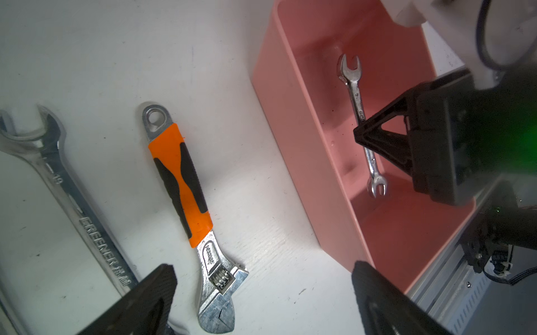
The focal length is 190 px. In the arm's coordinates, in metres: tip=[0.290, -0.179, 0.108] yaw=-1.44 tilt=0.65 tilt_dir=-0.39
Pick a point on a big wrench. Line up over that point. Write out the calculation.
Big wrench: at (224, 275)
Where the gripper would land: (230, 227)
Gap right in the picture ≈ -0.007 m
Gap up in the picture ≈ -0.036 m
Picture right, in the arm's axes = (cos(yaw), sin(yaw)) = (cos(-1.44), sin(-1.44)) = (0.130, -0.991)
Picture up, in the arm's axes = (-sin(yaw), cos(yaw)) = (0.991, 0.130)
Move = gap right * picture right + gap up * picture up = -0.007 * (0.130, -0.991) + (-0.036) * (0.991, 0.130) = (-0.037, 0.002) m
Target = tip + move = (0.290, -0.179) + (-0.037, 0.002) = (0.253, -0.177) m
Length of the move = sqrt((-0.037)^2 + 0.002^2) = 0.037 m
Lined up already (within 0.02 m)? 0.037 >= 0.02, so no
